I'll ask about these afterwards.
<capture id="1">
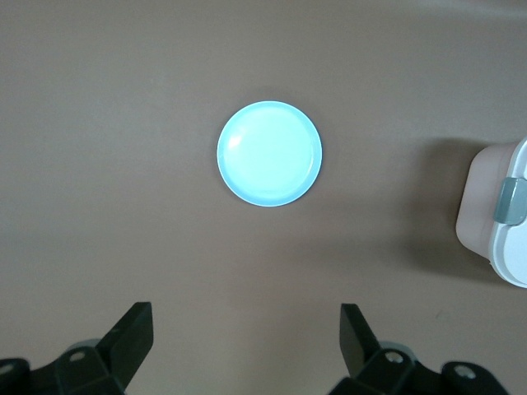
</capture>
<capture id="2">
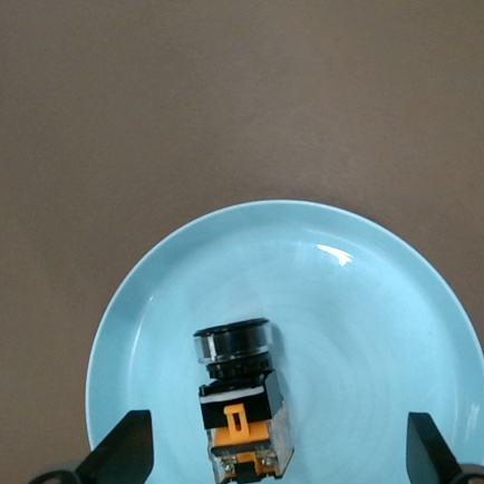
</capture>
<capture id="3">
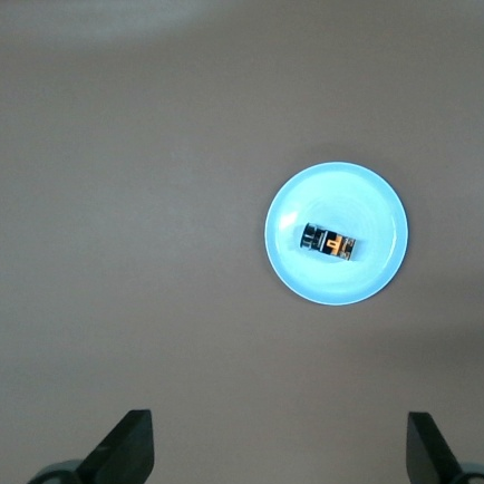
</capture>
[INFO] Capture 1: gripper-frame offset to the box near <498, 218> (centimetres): right 34, up 1, forward 28
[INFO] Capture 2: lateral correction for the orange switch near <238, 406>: left
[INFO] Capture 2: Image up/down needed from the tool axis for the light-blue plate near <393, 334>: up
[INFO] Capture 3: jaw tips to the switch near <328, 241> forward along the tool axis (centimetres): 39
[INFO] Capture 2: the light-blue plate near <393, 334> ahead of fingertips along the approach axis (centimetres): 4
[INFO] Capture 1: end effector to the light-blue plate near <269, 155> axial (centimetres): 42
